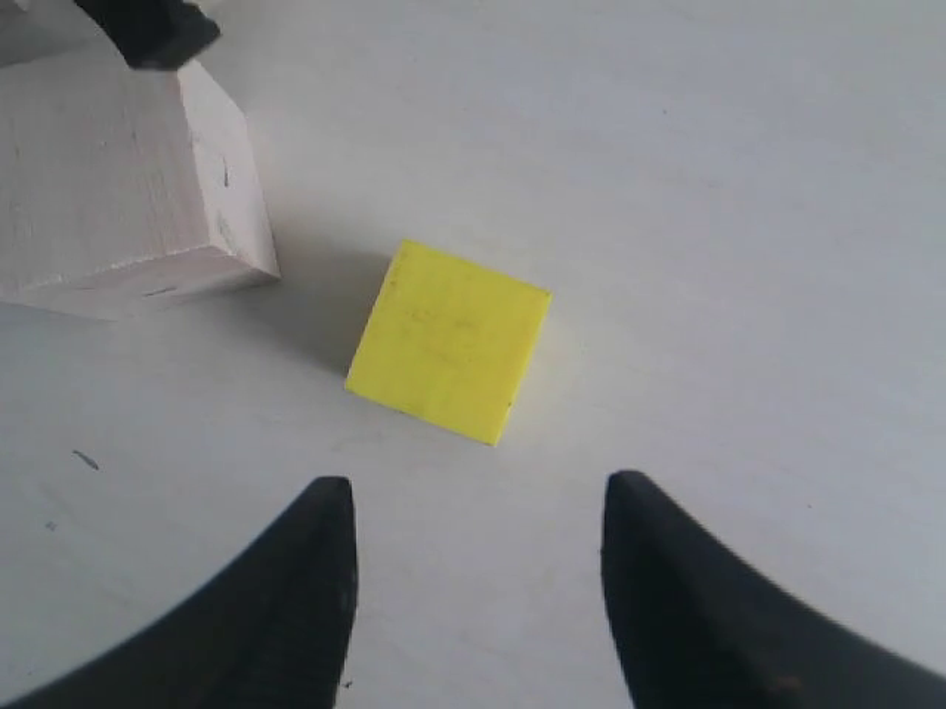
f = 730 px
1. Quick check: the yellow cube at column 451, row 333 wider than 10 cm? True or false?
False
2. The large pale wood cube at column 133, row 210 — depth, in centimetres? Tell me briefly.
25.1 cm from the camera.
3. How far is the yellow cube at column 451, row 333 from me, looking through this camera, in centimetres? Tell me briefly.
I'd estimate 26.3 cm.
